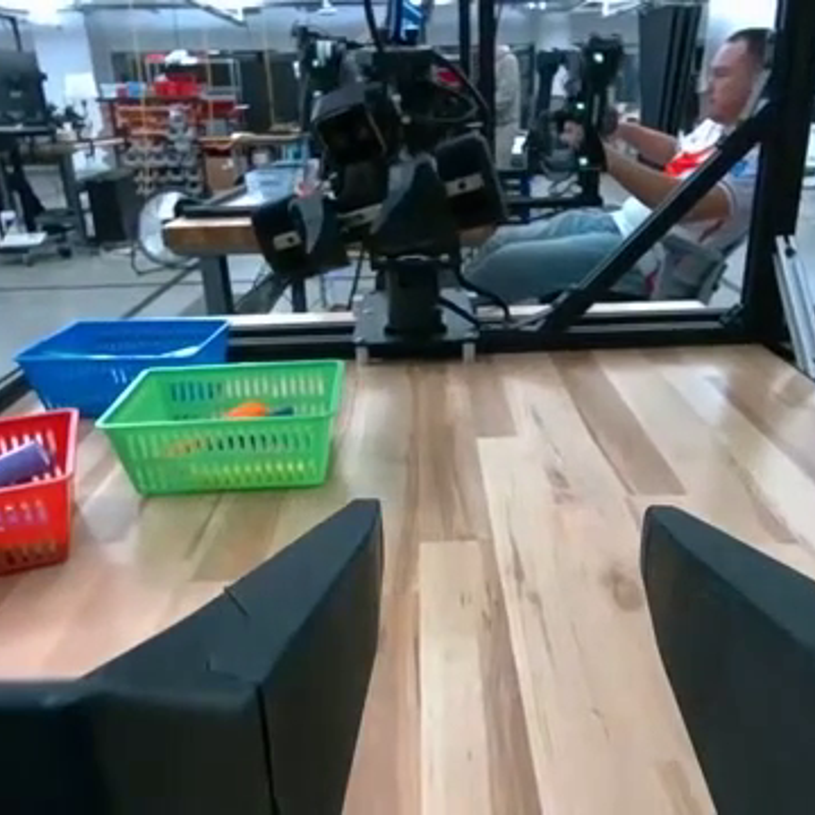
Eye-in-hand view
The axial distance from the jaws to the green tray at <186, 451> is 34 cm.
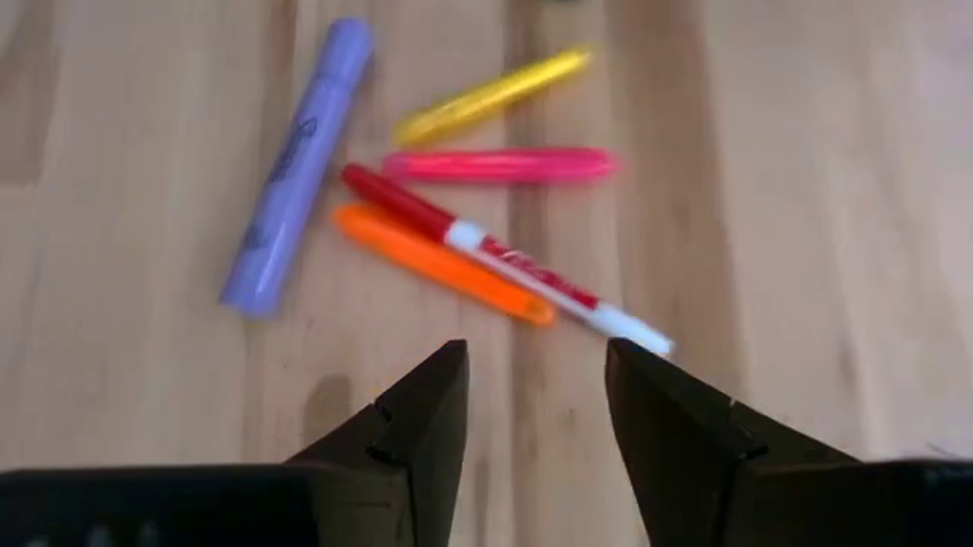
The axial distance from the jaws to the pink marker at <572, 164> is 10 cm.
